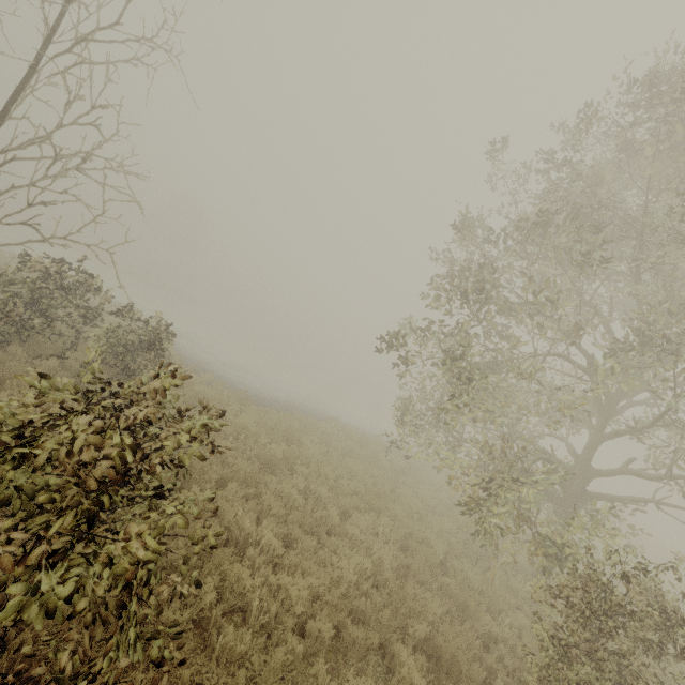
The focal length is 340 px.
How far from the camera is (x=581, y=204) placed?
7.76 meters

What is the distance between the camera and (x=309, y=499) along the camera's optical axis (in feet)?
26.5

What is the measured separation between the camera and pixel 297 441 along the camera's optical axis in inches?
462

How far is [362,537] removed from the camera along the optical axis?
729cm

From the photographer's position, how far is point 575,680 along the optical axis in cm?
426

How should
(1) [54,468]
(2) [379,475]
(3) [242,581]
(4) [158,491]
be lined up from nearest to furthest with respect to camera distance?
1. (1) [54,468]
2. (4) [158,491]
3. (3) [242,581]
4. (2) [379,475]

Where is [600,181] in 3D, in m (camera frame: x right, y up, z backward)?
(6.11, 3.81, -8.09)

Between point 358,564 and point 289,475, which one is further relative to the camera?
point 289,475

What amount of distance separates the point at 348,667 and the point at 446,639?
1847 millimetres

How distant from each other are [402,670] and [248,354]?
28863mm

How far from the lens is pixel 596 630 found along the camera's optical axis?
470 centimetres

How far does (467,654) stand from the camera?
17.4 ft

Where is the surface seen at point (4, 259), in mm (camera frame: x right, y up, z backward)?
(-16746, 4113, -16984)

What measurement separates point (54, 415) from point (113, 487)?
2.33 ft

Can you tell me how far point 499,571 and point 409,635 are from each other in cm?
462

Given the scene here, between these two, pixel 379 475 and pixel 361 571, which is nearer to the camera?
pixel 361 571

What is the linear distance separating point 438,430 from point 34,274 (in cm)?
1204

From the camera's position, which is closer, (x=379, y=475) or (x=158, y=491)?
(x=158, y=491)

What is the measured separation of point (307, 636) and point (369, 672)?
0.88 metres

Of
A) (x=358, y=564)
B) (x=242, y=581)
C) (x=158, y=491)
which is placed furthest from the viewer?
(x=358, y=564)

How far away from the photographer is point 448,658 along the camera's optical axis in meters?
4.87
